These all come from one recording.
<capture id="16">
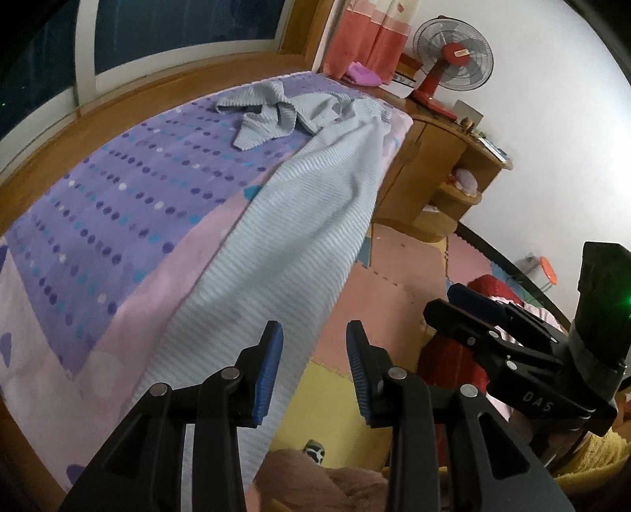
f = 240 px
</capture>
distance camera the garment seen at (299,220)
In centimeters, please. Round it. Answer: 26
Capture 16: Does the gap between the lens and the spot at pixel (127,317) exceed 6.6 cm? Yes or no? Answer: yes
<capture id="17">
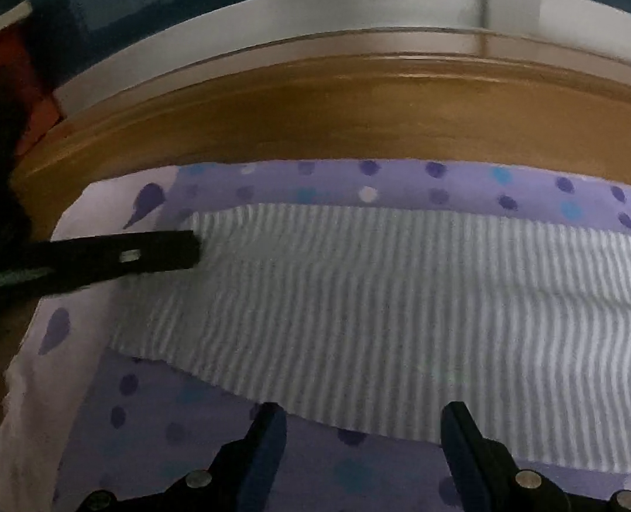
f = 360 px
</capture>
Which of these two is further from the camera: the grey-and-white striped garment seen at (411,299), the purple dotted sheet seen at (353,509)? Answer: grey-and-white striped garment
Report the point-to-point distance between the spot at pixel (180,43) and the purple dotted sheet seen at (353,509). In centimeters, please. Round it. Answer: 41
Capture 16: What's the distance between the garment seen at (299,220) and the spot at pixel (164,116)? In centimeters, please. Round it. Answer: 35
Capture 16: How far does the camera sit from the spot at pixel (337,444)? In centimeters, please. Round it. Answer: 77
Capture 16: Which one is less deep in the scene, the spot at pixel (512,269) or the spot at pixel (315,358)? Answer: spot at pixel (315,358)
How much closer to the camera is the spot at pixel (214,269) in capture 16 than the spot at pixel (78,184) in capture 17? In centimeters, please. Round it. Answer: 11
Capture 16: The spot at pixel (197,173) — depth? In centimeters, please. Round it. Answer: 27
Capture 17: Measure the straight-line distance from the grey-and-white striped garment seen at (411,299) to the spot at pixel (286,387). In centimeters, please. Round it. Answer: 7
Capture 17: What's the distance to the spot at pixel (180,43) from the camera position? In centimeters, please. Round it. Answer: 31
